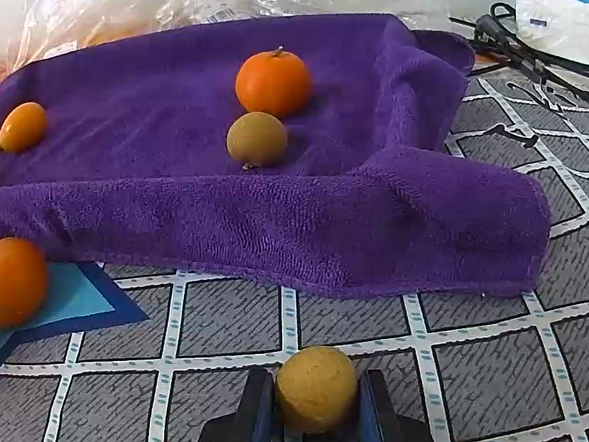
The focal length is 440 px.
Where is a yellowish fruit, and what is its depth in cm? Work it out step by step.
Location: (316, 389)
Endpoints: (316, 346), (316, 434)
Span in the image = 434 - 346 = 88 px
Physical span ≈ 2.3 cm
Distance = focal length * physical span / span in the image = 440 * 2.3 / 88 = 11.5 cm
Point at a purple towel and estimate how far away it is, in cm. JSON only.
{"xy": [194, 207], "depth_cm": 15.0}
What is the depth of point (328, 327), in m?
0.146
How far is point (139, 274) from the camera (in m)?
0.170
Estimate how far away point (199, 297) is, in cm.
16.0
